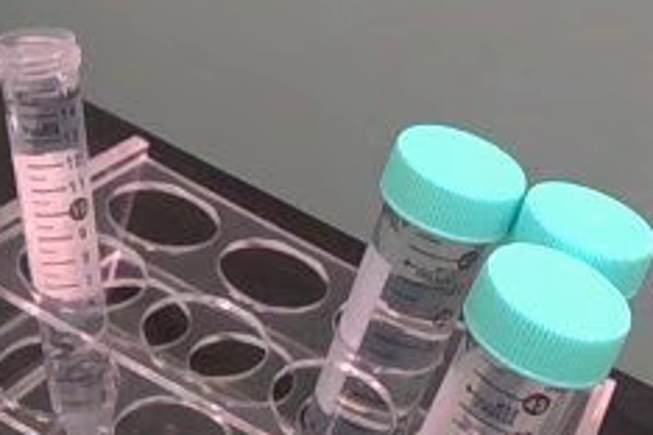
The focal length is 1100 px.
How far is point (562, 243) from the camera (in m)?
0.247
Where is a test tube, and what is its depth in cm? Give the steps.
Position in the image: (34, 59)
Edge pixels: (28, 253), (97, 245)
Size in pixels = √((97 - 28)² + (253 - 245)²) = 69 px
True size ≈ 1.6 cm
Distance from the camera = focal length · true size / size in pixels = 1100 · 1.6 / 69 = 25.5 cm
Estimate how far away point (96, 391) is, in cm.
27.7
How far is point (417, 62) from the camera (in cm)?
80.1
